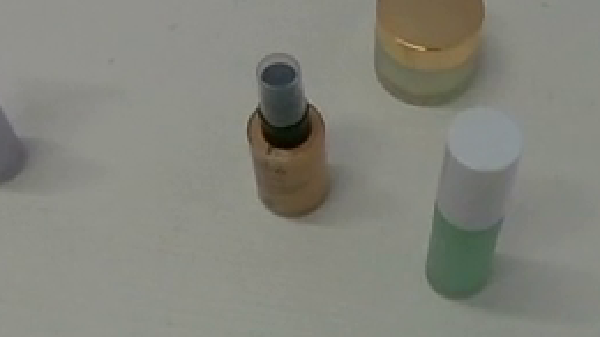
If a curtain were drawn across the photo starting from the right edge, would the gold-lidded jar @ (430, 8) be hidden before the centre is? Yes
Which direction would be a mistaken instruction for sliding from the green-white bottle @ (483, 148) over to the tan bottle @ (287, 125) in this image, right or left? Right
Which direction, right or left as seen by the camera, moves the tan bottle @ (287, 125) horizontally farther from the gold-lidded jar? Left
A graduated filter darkens the photo progressively toward its top edge. Which of the tan bottle @ (287, 125) or the gold-lidded jar gets darkened more? The gold-lidded jar
